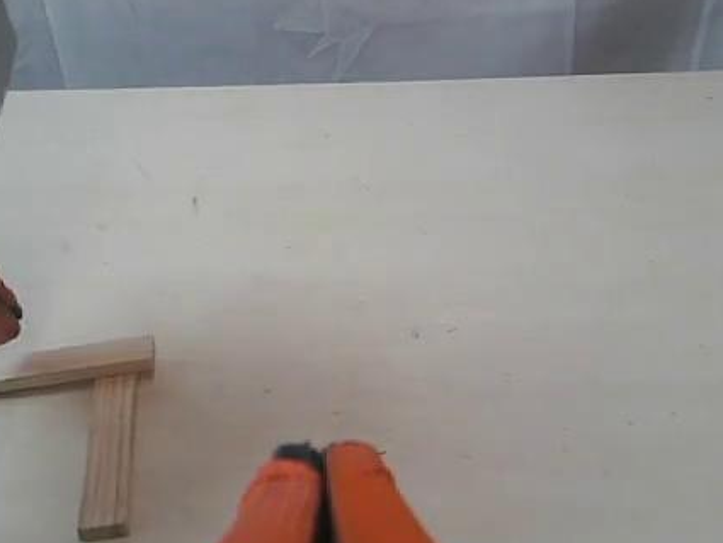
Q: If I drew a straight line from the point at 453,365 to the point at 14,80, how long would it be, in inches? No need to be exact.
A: I'd say 24 in.
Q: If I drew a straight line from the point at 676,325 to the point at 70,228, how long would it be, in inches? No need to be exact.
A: I'd say 14 in.
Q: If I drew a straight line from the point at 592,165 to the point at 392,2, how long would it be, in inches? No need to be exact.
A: I'd say 11 in.
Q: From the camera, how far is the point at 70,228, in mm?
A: Maybe 500 mm.
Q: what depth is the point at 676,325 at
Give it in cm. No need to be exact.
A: It's 42 cm away.
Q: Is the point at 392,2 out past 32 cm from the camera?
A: yes
